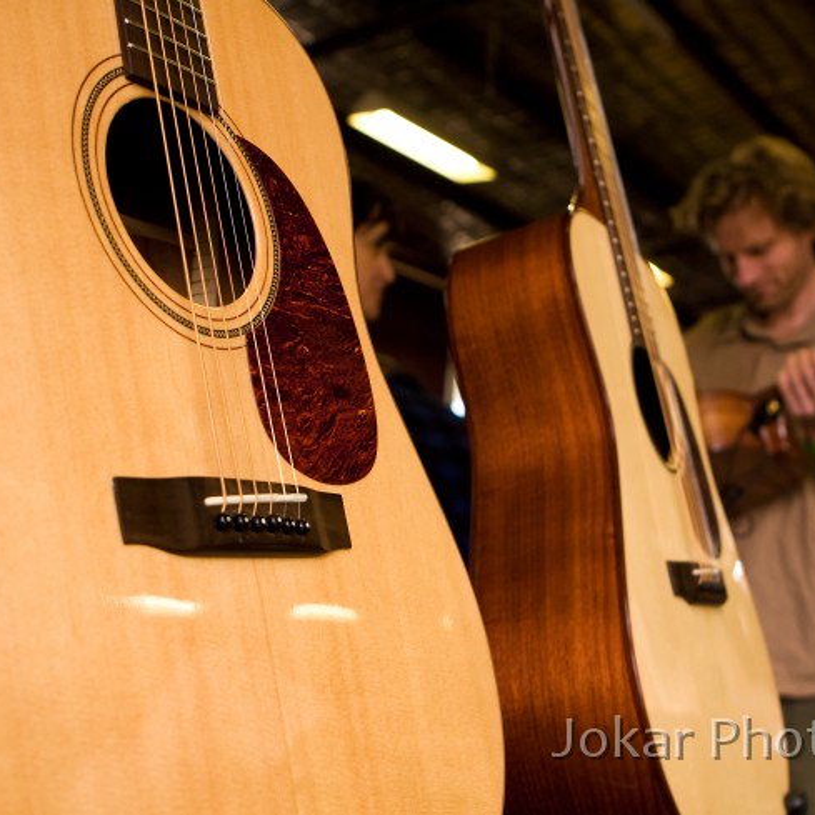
the guitar bridge @ (229,519) length	14 centimetres
